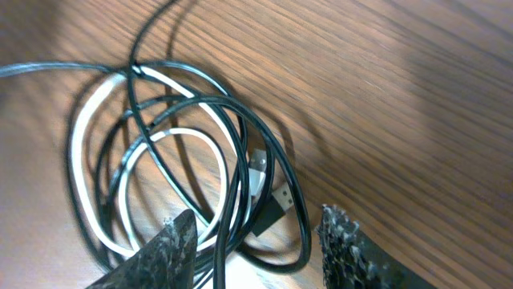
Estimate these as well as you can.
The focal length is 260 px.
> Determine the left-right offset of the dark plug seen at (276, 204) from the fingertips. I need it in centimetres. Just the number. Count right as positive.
1.3
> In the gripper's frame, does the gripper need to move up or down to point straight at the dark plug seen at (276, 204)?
down
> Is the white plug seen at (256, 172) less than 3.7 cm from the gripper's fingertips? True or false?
False.
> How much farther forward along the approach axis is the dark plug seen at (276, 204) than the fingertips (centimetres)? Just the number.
5.1
